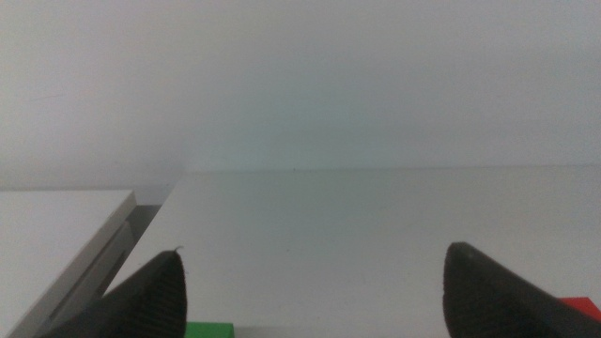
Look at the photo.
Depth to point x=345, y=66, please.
About 60.0 cm.
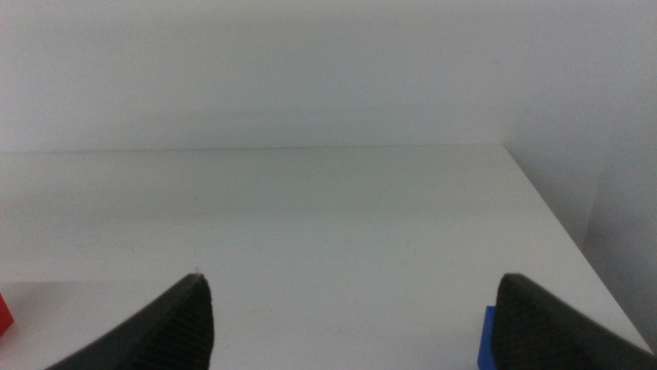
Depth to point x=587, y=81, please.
About 60.2 cm.
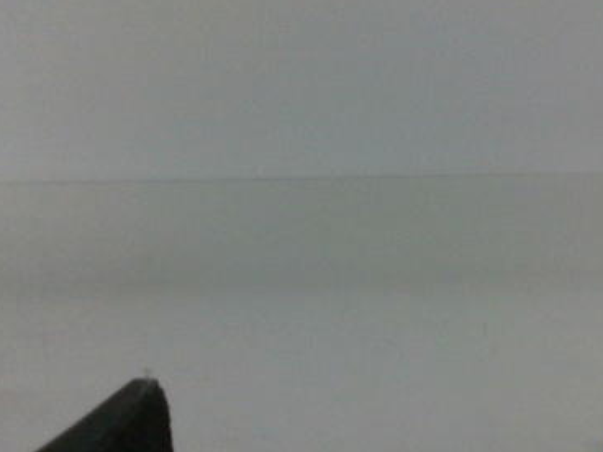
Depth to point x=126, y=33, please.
About 61.2 cm.
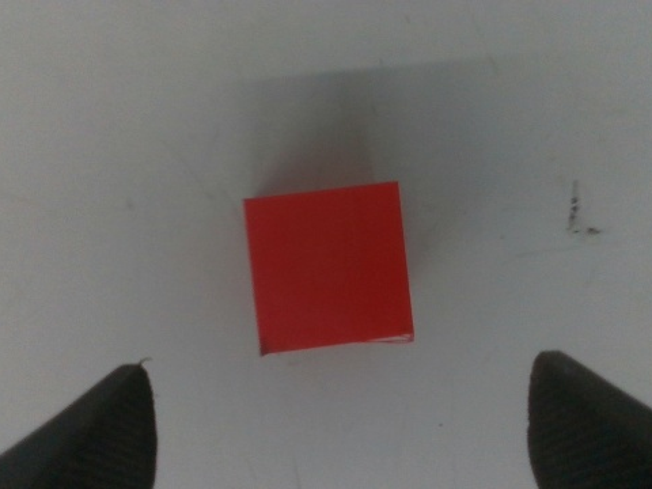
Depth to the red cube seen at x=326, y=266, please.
About 18.7 cm.
